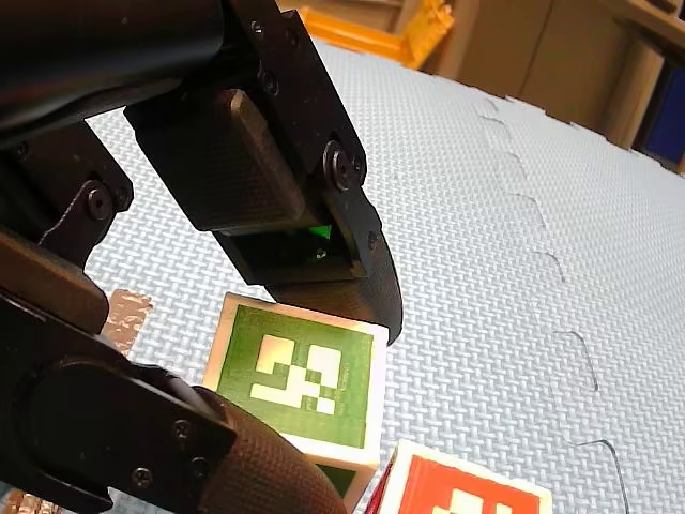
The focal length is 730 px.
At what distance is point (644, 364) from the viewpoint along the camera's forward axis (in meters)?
0.248

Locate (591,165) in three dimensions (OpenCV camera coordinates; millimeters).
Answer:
(181, -80, 429)

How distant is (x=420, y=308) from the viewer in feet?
0.787

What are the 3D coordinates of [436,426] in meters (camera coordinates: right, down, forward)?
(0.035, 0.036, 0.193)

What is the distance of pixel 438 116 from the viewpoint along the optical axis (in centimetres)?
41.8

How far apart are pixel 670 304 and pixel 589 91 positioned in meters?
2.091

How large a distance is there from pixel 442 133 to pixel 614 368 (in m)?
0.195

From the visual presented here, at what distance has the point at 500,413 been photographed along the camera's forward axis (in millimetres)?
204

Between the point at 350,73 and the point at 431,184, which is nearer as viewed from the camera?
the point at 431,184

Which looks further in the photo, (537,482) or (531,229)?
(531,229)

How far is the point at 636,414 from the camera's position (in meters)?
0.220

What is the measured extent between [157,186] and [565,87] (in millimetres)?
2172

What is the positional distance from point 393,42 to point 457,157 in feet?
5.267

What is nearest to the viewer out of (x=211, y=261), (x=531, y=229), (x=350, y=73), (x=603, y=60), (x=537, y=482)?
(x=537, y=482)

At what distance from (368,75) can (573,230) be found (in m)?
0.185

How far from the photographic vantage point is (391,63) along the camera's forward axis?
0.494 meters

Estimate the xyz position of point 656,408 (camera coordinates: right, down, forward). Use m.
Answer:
(0.123, 0.041, 0.226)

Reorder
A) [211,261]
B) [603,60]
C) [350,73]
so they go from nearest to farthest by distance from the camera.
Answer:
1. [211,261]
2. [350,73]
3. [603,60]

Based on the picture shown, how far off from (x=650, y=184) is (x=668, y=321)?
0.194m

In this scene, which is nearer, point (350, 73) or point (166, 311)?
point (166, 311)

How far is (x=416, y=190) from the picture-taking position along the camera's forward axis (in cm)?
32.0

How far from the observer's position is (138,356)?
0.183m

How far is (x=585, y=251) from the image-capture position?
0.315 metres
